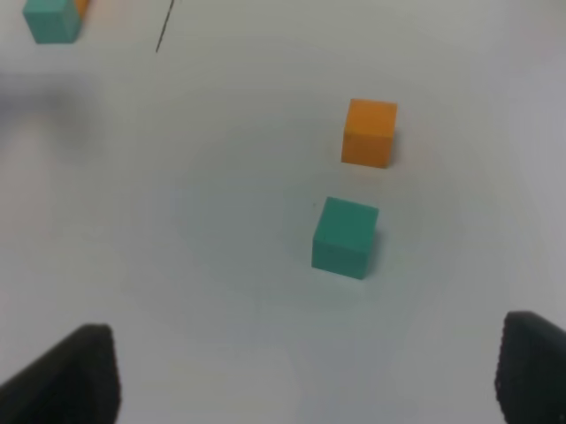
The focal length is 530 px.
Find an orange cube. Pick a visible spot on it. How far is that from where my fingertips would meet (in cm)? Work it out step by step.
Where the fingertips would meet: pixel (301, 351), depth ~ 12.0 cm
Orange cube: pixel (370, 132), depth ~ 43.9 cm
Ahead = object depth - fingertip depth = 43.9 - 12.0 = 31.9 cm
Right of the fingertips ~ 6.9 cm
Down from the fingertips ~ -9.9 cm
Total distance = sqrt(ahead**2 + right**2 + down**2) = sqrt(31.9**2 + 6.9**2 + (-9.9)**2) = 34.1 cm
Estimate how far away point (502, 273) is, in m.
0.399
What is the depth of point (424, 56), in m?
0.560
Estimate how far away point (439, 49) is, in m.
0.566
